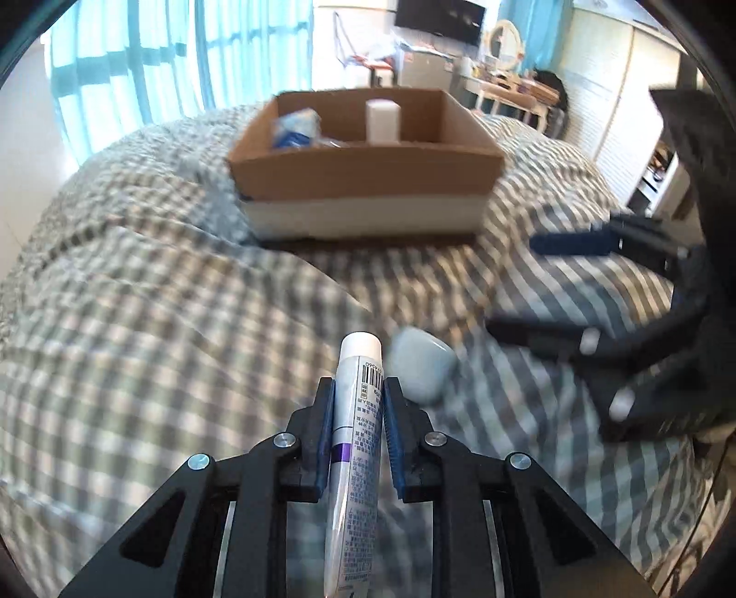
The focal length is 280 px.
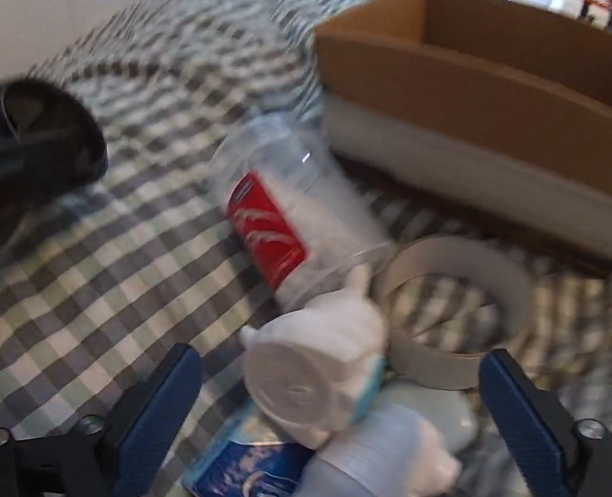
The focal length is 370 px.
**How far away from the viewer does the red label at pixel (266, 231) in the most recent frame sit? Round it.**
6 inches

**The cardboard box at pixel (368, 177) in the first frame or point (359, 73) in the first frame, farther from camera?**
point (359, 73) in the first frame

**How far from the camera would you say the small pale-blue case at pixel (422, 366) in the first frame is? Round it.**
8 inches

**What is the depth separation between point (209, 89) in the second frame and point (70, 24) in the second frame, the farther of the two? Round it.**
13 inches

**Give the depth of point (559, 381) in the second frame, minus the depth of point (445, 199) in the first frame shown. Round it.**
-3 inches

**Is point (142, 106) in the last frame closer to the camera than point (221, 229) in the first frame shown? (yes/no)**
yes

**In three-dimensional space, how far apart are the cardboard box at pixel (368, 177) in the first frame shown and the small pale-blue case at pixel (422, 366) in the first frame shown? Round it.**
6 inches

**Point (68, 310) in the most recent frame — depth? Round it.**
5 inches

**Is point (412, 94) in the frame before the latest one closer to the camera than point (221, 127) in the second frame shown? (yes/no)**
no

